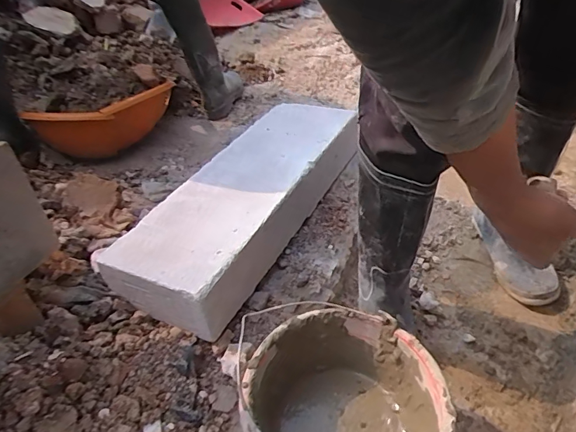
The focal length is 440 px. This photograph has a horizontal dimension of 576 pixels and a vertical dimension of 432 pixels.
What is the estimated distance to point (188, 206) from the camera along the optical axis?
724 mm

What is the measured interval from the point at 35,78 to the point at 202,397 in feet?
3.992

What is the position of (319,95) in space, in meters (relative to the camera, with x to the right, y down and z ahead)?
(0.089, -0.340, 1.242)

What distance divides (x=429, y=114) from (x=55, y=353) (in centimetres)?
50.7

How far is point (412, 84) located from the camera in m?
0.322

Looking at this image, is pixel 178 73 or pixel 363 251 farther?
pixel 178 73

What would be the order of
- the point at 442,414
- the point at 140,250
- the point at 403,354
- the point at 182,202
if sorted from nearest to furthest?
the point at 442,414 < the point at 403,354 < the point at 140,250 < the point at 182,202

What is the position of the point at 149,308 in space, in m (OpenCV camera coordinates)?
(-0.203, 0.136, 0.645)

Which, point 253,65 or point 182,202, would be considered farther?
point 253,65

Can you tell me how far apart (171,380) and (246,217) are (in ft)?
0.856

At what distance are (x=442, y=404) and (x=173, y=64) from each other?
46.02 inches

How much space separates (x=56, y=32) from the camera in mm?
1439

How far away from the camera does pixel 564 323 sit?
0.733 metres

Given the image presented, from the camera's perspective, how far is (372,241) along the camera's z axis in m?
0.619

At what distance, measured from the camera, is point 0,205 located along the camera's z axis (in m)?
0.480

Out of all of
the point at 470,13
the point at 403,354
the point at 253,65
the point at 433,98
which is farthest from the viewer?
the point at 253,65

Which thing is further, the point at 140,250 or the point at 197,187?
the point at 197,187

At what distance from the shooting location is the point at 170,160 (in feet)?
3.492

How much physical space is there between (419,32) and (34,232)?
473 mm

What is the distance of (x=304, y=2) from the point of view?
2095mm

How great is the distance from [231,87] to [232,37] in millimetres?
616

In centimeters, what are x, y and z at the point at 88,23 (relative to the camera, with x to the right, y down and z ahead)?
(-72.8, -70.1, 160.4)

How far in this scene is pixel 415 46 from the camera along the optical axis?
302 mm
